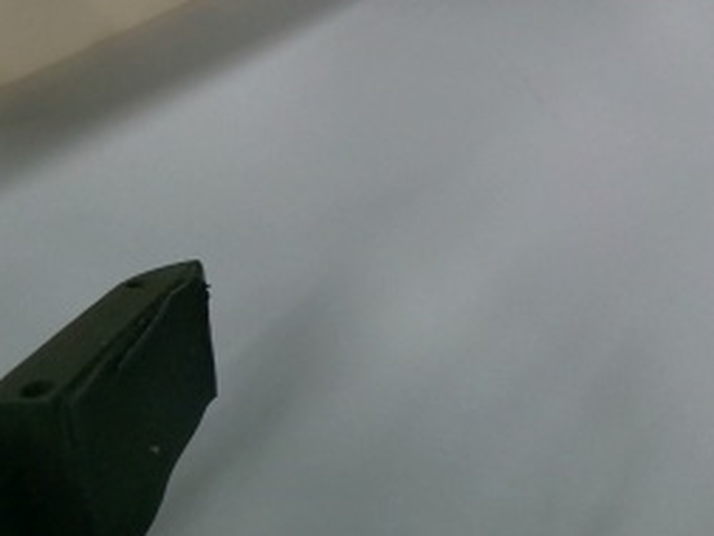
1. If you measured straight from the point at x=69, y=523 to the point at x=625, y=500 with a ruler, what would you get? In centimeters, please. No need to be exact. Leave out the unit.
14
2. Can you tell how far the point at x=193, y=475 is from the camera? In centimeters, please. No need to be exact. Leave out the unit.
14
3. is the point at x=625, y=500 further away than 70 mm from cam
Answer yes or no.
Yes.
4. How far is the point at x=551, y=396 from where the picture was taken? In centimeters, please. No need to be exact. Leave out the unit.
16
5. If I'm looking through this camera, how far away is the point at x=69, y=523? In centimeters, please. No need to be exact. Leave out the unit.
7
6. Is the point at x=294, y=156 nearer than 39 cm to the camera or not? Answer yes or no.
Yes.
